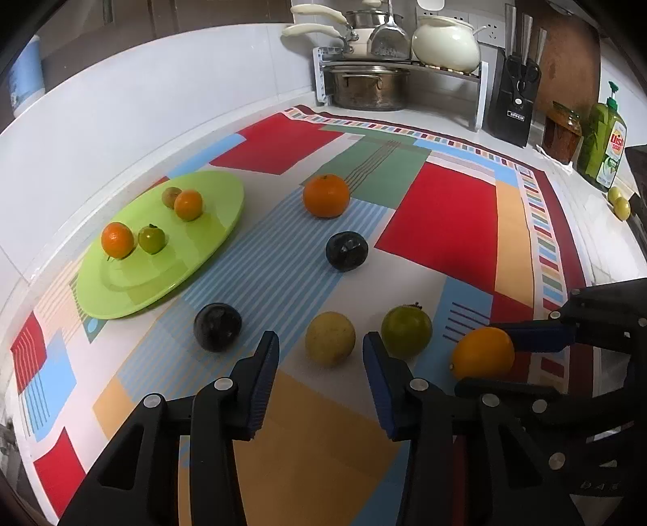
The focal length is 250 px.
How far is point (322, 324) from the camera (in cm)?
12.4
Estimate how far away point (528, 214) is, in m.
0.205
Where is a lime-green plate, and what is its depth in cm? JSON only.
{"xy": [113, 289], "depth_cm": 17.1}
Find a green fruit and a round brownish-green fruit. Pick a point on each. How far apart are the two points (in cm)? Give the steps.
Green fruit: pixel (405, 331), depth ≈ 11.7 cm
Round brownish-green fruit: pixel (331, 331), depth ≈ 12.1 cm
Gap across the image ≈ 3.7 cm
Depth gap = 12.1 − 11.7 = 0.4 cm
Distance = √(gap across the image² + depth gap²) = √(3.7² + 0.4²) = 3.7 cm
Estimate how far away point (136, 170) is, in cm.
26.9
